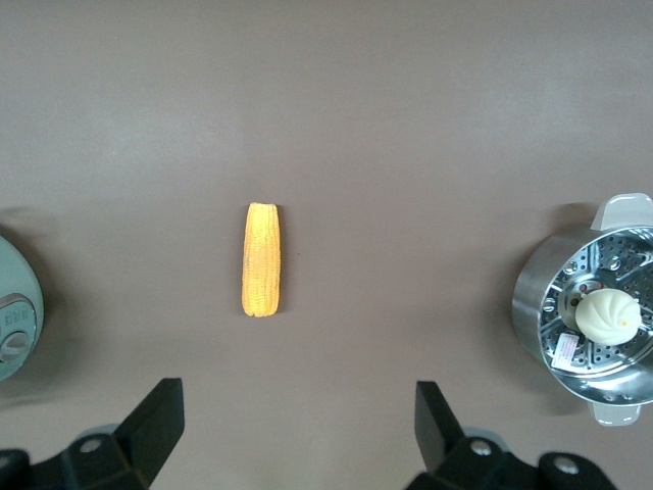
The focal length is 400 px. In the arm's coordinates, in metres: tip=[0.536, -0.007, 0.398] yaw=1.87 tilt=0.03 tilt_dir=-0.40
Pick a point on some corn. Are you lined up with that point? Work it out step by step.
Corn: at (261, 255)
Spot straight below the gripper: (324, 249)
Error right in the picture ≈ -0.081 m
Error up in the picture ≈ 0.000 m
Picture right, in the arm's axes = (cos(yaw), sin(yaw)) = (cos(1.87), sin(1.87)) = (-0.295, 0.956)
Picture up, in the arm's axes = (-sin(yaw), cos(yaw)) = (-0.956, -0.295)
Move = error right · picture right + error up · picture up = -0.081 · (-0.295, 0.956) + 0.000 · (-0.956, -0.295) = (0.024, -0.077) m
New position = tip + move = (0.536, -0.007) + (0.024, -0.077) = (0.560, -0.084) m
Length of the move = √(0.024² + (-0.077)²) = 0.081 m
Lined up (within 0.02 m)? 0.081 ≥ 0.02, so no
